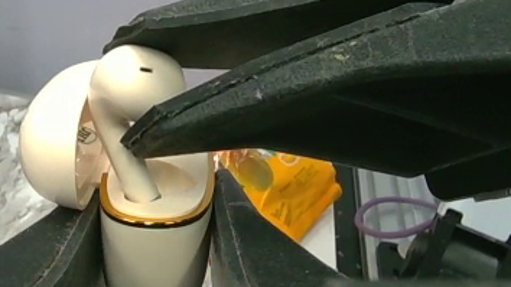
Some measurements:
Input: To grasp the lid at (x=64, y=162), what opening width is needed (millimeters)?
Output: 14 mm.
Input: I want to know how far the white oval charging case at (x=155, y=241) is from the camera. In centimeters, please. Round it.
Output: 10 cm.
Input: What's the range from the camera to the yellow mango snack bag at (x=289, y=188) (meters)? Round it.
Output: 0.58 m.
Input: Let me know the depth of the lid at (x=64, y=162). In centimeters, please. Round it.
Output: 10 cm.
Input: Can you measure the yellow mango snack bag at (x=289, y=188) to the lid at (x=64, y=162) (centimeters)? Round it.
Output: 50 cm.
